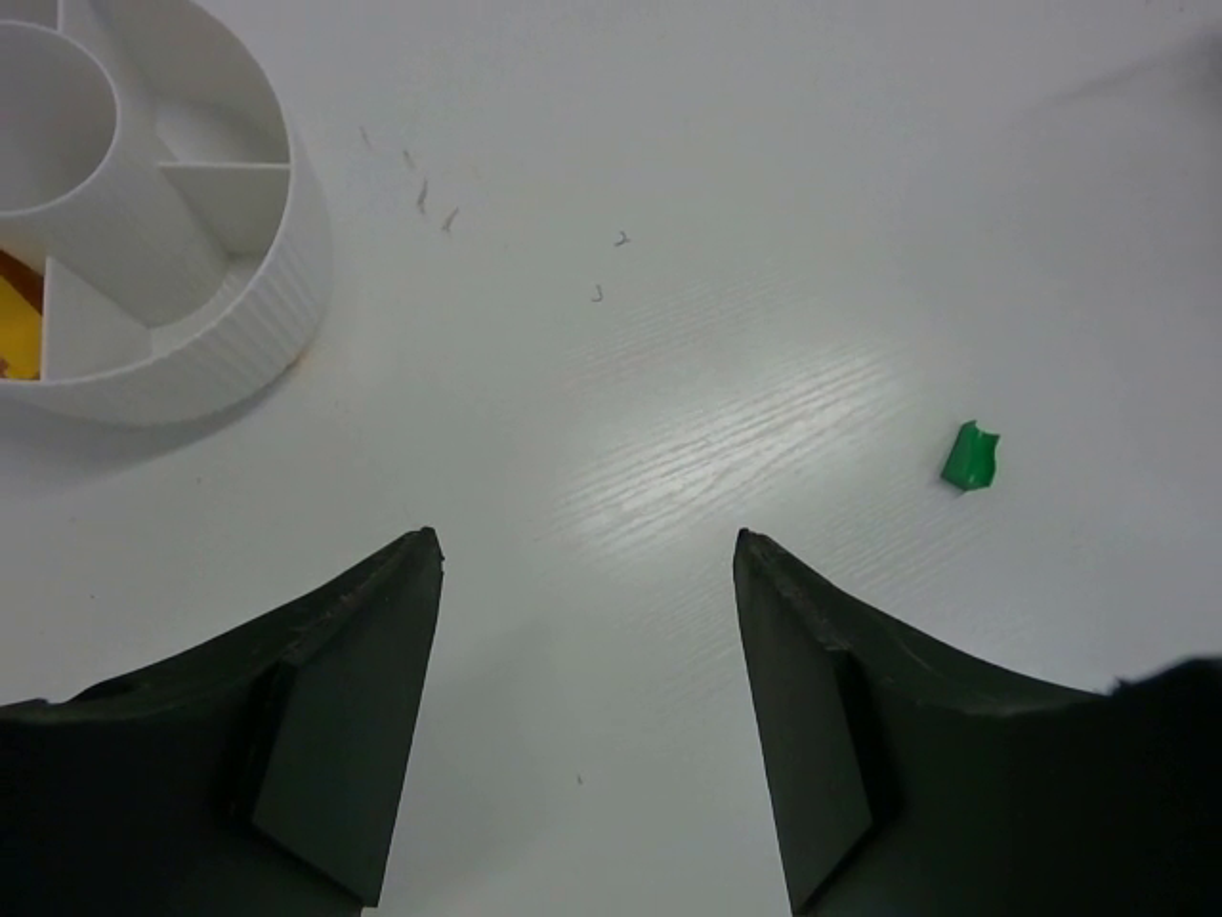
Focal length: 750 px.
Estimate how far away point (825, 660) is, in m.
0.09
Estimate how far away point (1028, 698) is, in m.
0.07
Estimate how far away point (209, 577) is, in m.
0.31
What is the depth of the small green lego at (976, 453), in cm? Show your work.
Physical size: about 3.3 cm
Edge pixels: (961, 490), (986, 432)
Size in the image = sqrt((986 - 961)^2 + (490 - 432)^2) = 63 px
Depth = focal length * physical size / size in the image = 750 * 3.3 / 63 = 39.3 cm
